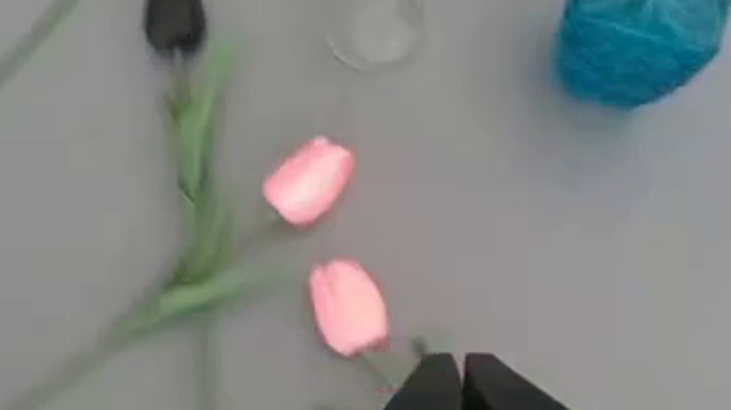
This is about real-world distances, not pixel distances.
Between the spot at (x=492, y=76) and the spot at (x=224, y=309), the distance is 19.3 cm.
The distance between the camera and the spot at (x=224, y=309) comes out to 37.4 cm.
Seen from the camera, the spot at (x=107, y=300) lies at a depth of 37.8 cm.
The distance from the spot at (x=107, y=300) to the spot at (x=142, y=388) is 5.1 cm.
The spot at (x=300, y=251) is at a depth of 38.0 cm.
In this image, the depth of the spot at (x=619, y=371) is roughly 35.3 cm.
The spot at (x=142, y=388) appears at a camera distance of 36.4 cm.
